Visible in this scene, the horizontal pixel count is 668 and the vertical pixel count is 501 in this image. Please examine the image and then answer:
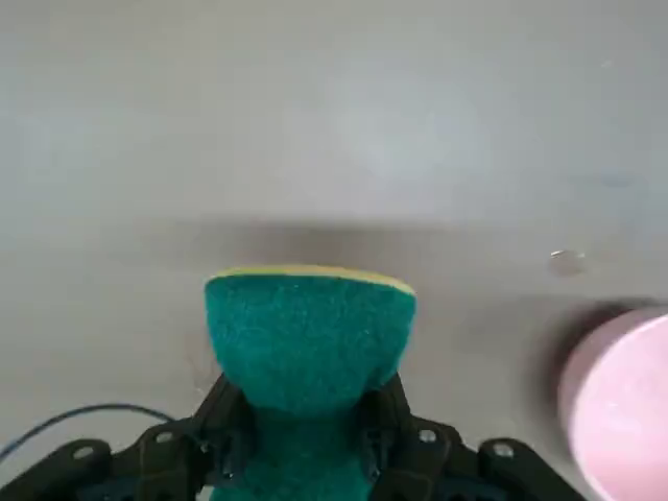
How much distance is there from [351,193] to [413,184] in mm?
43

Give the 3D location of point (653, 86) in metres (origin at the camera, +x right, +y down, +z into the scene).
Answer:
(0.202, -0.108, 0.255)

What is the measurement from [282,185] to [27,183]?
0.183 m

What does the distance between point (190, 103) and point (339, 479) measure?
24.6 cm

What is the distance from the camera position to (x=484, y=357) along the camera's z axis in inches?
11.35

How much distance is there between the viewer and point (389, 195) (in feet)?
0.898

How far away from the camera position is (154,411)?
30.8cm

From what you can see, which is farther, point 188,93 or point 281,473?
point 188,93

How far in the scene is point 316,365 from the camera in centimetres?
12.0

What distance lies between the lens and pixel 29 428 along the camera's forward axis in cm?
31.6

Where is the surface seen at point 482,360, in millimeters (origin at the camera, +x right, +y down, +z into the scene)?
(104, 76, 289)

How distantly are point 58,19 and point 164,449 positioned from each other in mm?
302

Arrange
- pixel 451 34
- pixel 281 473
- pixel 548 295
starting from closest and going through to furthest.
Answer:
pixel 281 473 < pixel 451 34 < pixel 548 295

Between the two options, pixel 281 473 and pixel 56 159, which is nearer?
pixel 281 473

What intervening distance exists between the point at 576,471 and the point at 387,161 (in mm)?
269

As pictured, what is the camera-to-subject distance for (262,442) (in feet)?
0.401

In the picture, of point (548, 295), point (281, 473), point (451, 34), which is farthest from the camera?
point (548, 295)

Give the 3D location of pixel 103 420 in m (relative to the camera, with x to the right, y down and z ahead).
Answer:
(-0.181, 0.129, 0.311)

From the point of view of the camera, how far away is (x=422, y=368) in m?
0.292

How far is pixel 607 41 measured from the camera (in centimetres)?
25.2

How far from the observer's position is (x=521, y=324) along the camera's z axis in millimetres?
283

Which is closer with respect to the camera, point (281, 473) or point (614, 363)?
point (281, 473)

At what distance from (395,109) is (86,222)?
0.231m
